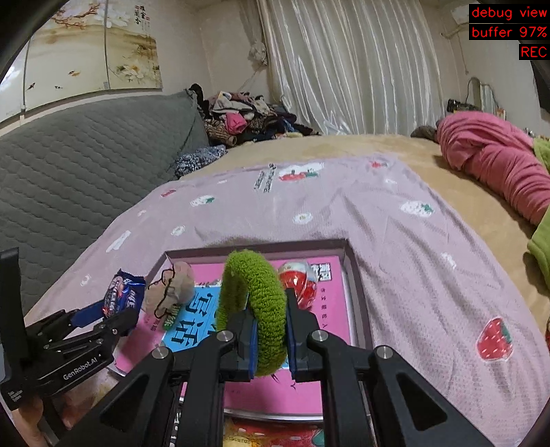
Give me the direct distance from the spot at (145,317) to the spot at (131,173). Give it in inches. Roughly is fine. approximately 32in
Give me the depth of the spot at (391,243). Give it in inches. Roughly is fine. approximately 11in
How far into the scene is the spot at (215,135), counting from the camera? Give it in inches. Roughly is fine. approximately 58in
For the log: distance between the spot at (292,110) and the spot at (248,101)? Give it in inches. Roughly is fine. approximately 24in
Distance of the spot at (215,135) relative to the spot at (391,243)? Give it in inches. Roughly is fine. approximately 62in
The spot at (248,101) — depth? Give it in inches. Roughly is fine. approximately 64in
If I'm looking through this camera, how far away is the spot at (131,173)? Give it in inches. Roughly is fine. approximately 31in
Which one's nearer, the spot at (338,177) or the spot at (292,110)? the spot at (338,177)
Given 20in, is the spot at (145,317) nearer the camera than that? yes
